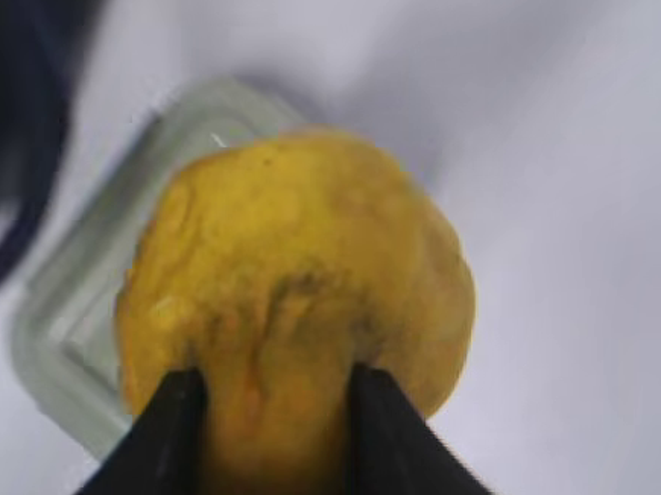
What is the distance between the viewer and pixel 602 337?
1.041 ft

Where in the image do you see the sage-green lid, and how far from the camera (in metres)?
(72, 339), 0.268 metres

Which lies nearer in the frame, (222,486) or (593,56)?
(222,486)

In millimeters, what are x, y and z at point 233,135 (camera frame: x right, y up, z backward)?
(-34, 39, -261)

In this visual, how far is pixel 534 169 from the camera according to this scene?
316 mm

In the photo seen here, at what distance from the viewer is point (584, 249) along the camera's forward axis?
0.32m

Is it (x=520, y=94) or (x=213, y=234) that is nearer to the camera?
(x=213, y=234)

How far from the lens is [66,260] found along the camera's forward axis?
0.27 metres

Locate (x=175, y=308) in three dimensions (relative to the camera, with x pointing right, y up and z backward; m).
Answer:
(-0.025, -0.010, -0.118)

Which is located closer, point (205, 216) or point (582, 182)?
point (205, 216)

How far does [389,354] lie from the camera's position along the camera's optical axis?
0.429ft

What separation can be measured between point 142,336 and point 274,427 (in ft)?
0.10

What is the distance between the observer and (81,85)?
1.050 ft

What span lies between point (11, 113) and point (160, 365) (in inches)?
8.29

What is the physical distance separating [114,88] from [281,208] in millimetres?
221

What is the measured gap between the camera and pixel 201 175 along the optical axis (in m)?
0.13

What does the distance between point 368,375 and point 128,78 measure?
0.24 meters

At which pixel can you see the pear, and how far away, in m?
(303,278), 0.119 m

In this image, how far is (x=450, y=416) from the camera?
12.60 inches
